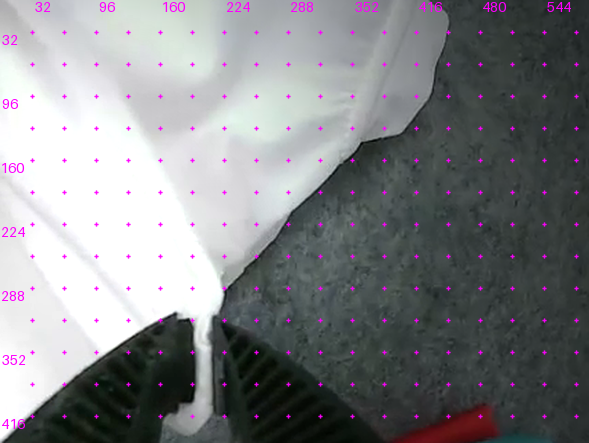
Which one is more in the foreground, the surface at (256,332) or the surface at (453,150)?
the surface at (256,332)
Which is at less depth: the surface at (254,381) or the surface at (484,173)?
the surface at (254,381)
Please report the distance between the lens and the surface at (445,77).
25.2 centimetres
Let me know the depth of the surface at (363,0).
20.6 centimetres
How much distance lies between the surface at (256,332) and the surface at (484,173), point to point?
11.4 centimetres
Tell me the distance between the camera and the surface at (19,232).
17.6 centimetres
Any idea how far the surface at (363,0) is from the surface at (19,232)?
12.9 centimetres
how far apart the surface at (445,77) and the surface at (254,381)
17.7 centimetres
